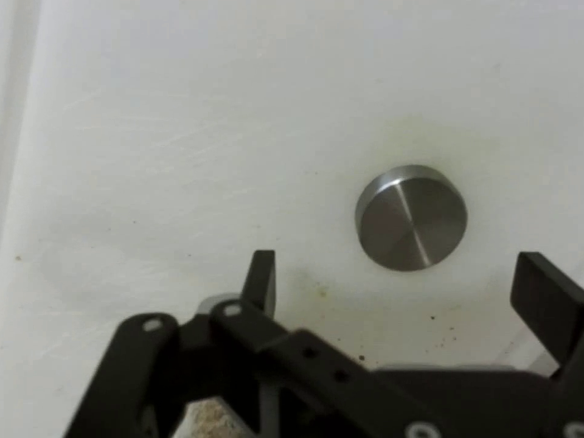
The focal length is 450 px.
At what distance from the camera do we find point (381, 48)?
15.9 cm

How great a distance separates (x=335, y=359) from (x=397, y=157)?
10.9 centimetres

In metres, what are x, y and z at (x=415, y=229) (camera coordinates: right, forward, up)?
(0.051, 0.183, -0.004)

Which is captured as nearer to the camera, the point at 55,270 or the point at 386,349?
the point at 55,270

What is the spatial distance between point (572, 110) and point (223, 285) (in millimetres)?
162

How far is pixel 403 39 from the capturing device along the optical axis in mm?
157

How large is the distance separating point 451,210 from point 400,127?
0.040 meters

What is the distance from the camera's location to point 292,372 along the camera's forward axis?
8.6cm

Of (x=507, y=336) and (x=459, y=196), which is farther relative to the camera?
(x=507, y=336)

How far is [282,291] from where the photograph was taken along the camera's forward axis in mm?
209

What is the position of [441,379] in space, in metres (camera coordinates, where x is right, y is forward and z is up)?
(0.031, 0.092, -0.033)

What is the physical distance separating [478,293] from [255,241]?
0.361ft

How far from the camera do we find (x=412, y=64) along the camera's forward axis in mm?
161

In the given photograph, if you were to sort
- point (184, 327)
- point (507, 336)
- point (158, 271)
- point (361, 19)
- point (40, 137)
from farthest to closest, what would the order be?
point (507, 336) > point (158, 271) > point (40, 137) > point (361, 19) > point (184, 327)

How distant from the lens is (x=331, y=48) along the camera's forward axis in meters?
0.159

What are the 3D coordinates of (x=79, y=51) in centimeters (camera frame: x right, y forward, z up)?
(-7.5, 16.1, 5.9)

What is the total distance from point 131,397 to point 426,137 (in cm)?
13.8

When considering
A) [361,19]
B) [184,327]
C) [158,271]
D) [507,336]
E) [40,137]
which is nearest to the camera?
[184,327]

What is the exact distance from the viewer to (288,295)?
210 mm

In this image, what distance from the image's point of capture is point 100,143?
0.177 metres

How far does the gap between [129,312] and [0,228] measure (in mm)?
65

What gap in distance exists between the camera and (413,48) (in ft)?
0.521

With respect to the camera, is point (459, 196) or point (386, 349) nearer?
point (459, 196)
